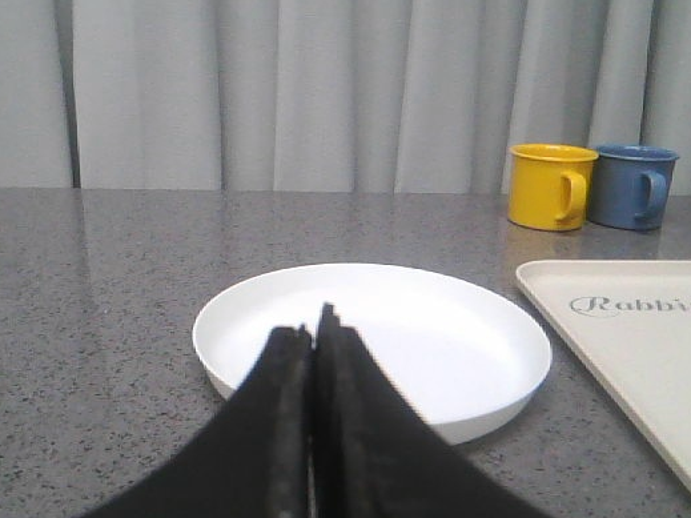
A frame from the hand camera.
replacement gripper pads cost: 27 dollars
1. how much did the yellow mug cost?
i can't tell its price from the photo.
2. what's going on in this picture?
a dark gripper reaches over a white round dish on a speckled grey surface, with a yellow mug, a blue mug and a cream tray off to the right and a pale curtain behind.
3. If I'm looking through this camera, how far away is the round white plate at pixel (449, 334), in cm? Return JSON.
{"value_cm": 39.3}
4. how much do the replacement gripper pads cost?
27 dollars
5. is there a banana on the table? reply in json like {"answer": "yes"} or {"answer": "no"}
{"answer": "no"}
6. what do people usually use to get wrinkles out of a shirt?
an iron
